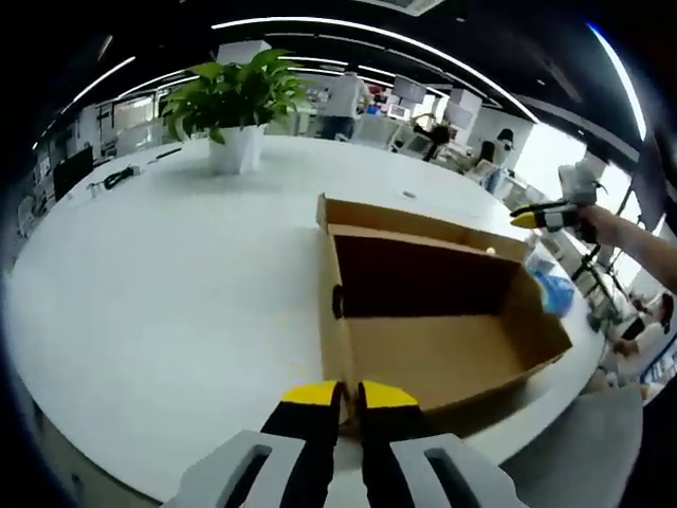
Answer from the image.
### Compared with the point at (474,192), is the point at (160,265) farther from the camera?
Nope

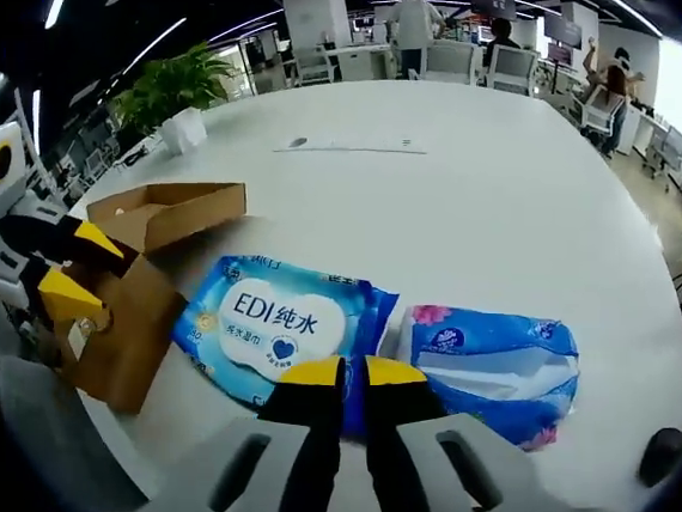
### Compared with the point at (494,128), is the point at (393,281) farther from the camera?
Nope

